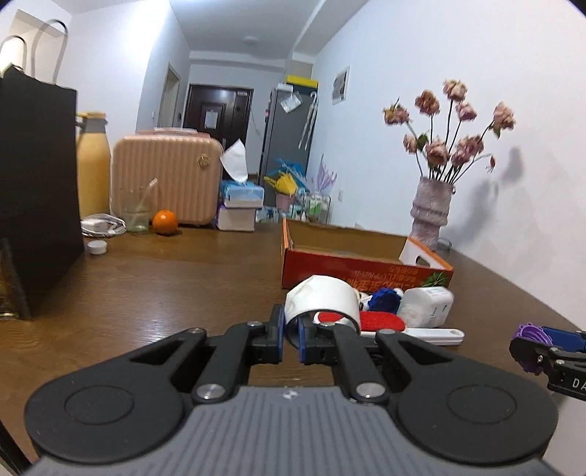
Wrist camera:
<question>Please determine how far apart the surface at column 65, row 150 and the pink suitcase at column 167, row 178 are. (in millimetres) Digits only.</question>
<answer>306</answer>
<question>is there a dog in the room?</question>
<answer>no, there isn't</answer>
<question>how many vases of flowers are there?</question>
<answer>just one</answer>
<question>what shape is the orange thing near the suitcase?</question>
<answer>it's round like a ball.</answer>
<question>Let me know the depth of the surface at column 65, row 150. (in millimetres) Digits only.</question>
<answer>335</answer>
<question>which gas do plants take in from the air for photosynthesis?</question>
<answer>carbon dioxide</answer>
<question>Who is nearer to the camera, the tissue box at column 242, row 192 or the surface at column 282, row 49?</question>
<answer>tissue box at column 242, row 192</answer>
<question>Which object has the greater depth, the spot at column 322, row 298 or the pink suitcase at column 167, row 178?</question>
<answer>pink suitcase</answer>
